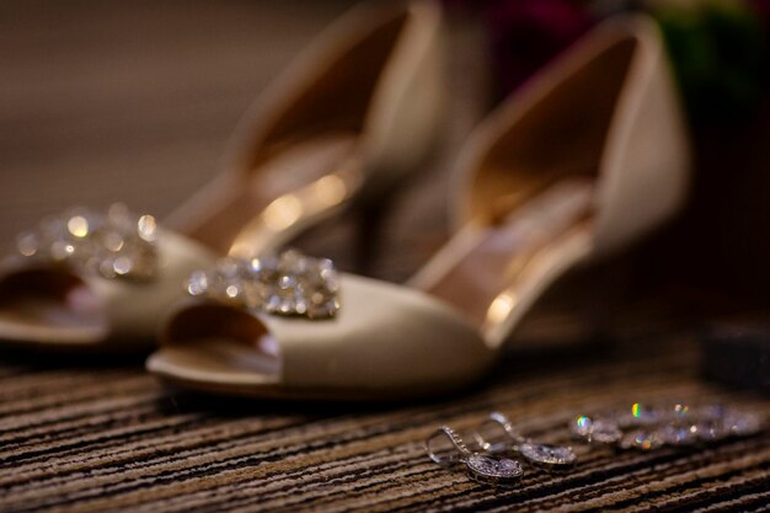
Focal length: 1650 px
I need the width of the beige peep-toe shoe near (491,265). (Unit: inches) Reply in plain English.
Around 2.8 inches, I'd say.
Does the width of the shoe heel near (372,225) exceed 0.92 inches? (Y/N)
N
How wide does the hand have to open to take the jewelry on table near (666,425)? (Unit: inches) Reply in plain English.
Roughly 0.5 inches.
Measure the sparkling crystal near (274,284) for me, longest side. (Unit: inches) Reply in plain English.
close to 1.9 inches
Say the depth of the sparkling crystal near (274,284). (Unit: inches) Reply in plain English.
About 21.6 inches.
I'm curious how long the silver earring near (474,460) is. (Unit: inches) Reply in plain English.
Approximately 1.2 inches.
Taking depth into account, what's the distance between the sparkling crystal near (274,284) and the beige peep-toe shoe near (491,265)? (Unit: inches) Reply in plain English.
Roughly 4.1 inches.
